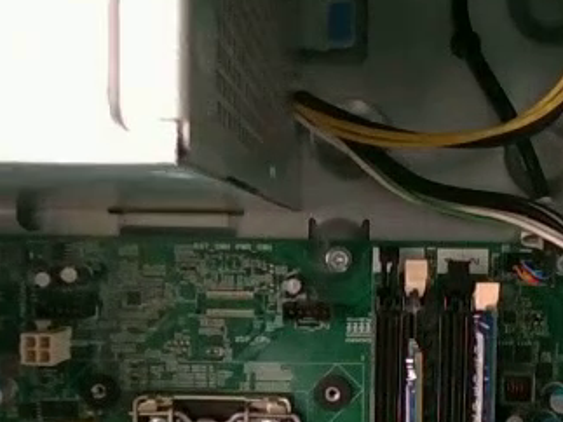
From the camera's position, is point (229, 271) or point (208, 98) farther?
point (229, 271)

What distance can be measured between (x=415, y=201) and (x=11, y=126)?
0.15m

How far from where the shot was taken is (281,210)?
22.8 cm

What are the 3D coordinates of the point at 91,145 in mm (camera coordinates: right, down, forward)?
(-21, -7, 82)

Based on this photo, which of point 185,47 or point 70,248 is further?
point 70,248

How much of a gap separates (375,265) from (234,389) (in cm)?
6.0

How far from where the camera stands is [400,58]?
231mm

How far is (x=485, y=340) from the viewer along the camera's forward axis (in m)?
0.20

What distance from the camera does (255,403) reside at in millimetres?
219

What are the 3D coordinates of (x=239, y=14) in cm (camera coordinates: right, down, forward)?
(-0.6, -3.2, 12.0)

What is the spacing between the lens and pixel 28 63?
0.08m

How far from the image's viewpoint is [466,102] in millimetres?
228

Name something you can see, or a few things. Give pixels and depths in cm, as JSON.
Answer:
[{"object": "power supply", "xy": [11, 21], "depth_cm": 8.4}]

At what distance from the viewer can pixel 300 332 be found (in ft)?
0.72

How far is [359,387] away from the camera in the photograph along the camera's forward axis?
0.713ft

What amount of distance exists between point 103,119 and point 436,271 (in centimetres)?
14.6

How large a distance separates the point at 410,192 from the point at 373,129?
25 millimetres
